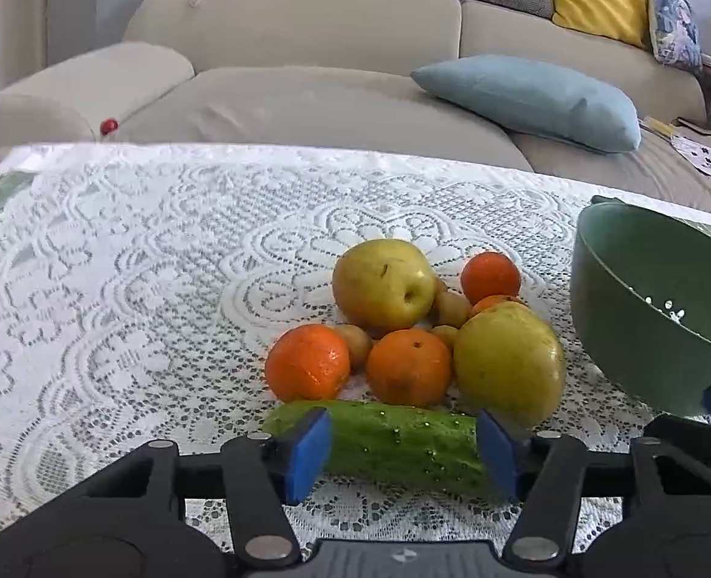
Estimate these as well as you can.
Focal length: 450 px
Q1. Estimate the distance between the camera and the spot at pixel (502,20). No need to be exact.
A1. 1137 mm

Q2. Estimate the distance between the camera and the spot at pixel (378,92). No need to be exact.
A2. 826 mm

Q3. Estimate the distance between the camera and the spot at pixel (582,36). No need to be exact.
A3. 1145 mm

Q4. Estimate the distance between the camera and the spot at pixel (122,103). No need to be exact.
A4. 750 mm

Q5. Estimate the distance between the camera and the spot at pixel (233,285). No need to be exact.
A5. 327 mm

